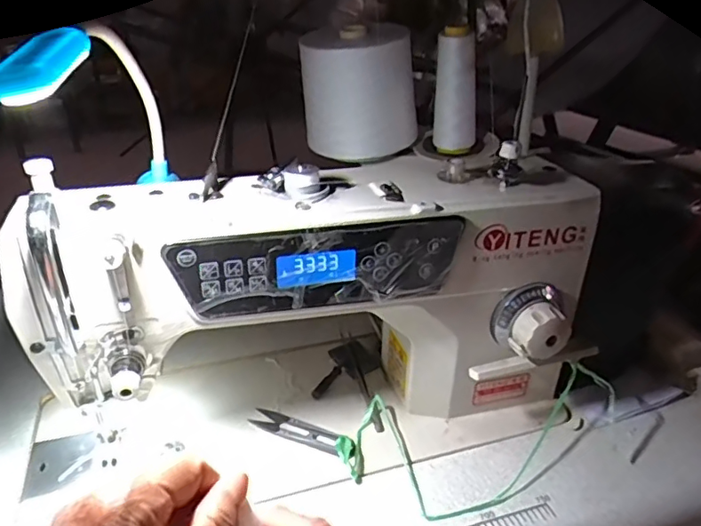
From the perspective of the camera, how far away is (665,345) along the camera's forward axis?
530 millimetres

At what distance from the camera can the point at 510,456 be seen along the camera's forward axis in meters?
0.468

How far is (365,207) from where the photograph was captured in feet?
1.296

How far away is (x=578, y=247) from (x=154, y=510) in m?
0.356

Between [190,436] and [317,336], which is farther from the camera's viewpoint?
[317,336]

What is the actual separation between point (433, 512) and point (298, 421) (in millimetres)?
140

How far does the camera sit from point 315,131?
0.747m

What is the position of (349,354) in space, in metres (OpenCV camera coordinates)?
(-0.001, 0.090, 0.557)

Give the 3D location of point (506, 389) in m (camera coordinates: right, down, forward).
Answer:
(0.140, 0.113, 0.503)

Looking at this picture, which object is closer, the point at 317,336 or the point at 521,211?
the point at 521,211

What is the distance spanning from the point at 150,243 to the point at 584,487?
372mm

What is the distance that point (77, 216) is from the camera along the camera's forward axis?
362 millimetres

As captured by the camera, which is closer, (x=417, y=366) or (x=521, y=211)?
(x=521, y=211)

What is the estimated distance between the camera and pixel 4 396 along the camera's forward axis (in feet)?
1.706

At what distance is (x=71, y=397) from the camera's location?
0.417 m

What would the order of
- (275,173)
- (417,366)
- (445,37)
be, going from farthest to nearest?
(445,37) → (417,366) → (275,173)

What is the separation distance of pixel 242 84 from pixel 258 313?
220.1 centimetres

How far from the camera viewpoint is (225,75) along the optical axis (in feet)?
7.147

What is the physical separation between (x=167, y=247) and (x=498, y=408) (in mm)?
326

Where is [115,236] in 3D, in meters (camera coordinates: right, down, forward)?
(-0.145, -0.016, 0.348)

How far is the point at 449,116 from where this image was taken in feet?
2.373

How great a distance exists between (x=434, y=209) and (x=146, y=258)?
198 mm

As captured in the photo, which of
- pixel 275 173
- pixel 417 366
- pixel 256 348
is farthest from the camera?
pixel 256 348
